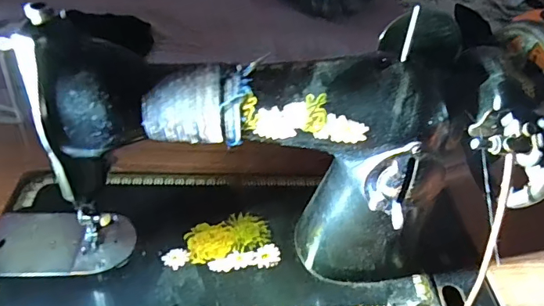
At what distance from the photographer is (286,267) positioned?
40.5 centimetres

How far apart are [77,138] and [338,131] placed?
0.163m

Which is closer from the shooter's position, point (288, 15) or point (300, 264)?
point (300, 264)

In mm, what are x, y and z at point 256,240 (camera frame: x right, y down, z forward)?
(-13, 78, 423)

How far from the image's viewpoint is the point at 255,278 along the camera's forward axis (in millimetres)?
394

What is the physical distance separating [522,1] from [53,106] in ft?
4.426

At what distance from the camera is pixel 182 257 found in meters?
0.406

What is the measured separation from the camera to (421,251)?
0.407m

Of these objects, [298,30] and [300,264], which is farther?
[298,30]

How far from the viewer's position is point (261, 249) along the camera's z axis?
1.366 ft

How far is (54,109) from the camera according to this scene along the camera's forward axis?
0.292 m

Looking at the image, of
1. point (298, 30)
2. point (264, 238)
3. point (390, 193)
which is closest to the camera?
point (390, 193)

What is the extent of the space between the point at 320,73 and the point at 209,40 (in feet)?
2.286

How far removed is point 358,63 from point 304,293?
0.633ft

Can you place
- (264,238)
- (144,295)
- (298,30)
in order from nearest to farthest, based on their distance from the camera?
(144,295) < (264,238) < (298,30)

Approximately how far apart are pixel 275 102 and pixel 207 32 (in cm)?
73.1

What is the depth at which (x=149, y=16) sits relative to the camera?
1017mm

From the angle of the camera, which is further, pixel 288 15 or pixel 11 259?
pixel 288 15

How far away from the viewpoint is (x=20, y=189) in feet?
1.489

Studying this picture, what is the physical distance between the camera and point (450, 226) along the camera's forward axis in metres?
0.404

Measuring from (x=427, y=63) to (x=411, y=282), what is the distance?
19.1 centimetres

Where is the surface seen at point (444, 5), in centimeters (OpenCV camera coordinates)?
(48.0, -41.1, 127.3)

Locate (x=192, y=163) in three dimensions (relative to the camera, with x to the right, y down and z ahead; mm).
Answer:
(-81, 11, 499)
